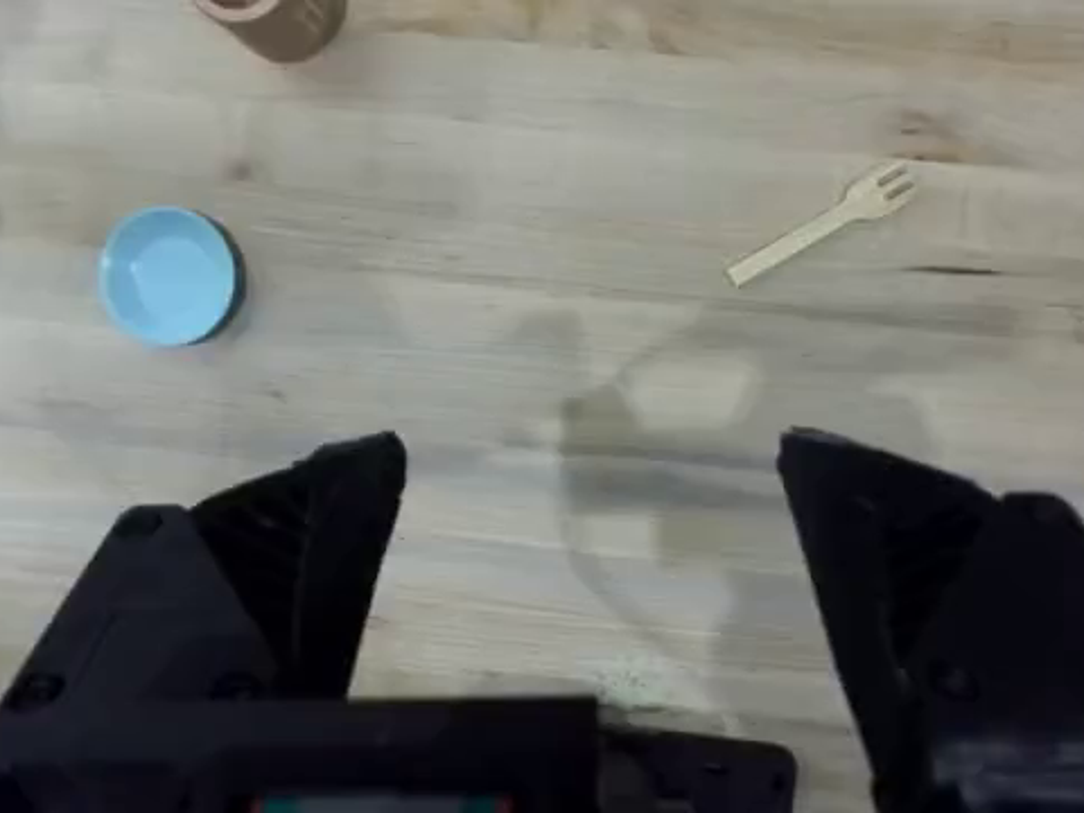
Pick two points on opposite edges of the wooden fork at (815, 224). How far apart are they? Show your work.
Actual span ≈ 11.5 cm
Endpoints: (726, 269), (915, 174)
Apparent span = √((915 − 726)² + (269 − 174)²) = 212 px
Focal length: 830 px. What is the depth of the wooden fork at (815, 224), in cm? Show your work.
Distance = focal length × actual span / apparent span = 830 × 11.5 / 212 = 45.0 cm
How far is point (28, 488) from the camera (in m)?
0.49
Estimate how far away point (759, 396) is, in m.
0.47
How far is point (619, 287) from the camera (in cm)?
46.7
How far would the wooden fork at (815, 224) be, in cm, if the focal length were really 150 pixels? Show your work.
Distance = focal length × actual span / apparent span = 150 × 11.5 / 212 = 8.1 cm
